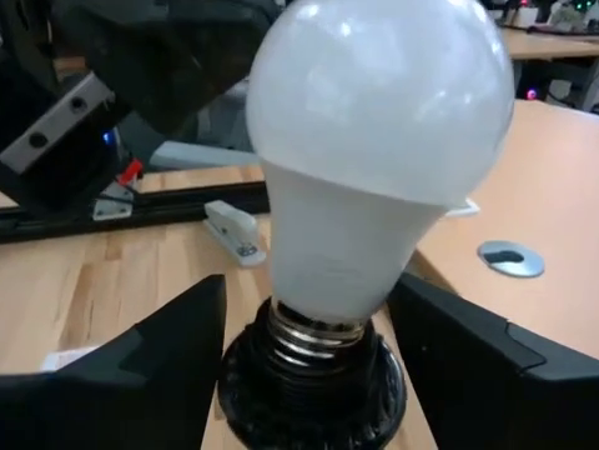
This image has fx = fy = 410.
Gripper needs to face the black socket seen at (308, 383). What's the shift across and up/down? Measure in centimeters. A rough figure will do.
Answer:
Left: 0 cm; down: 1 cm.
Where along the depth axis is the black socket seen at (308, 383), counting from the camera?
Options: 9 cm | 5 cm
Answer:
9 cm
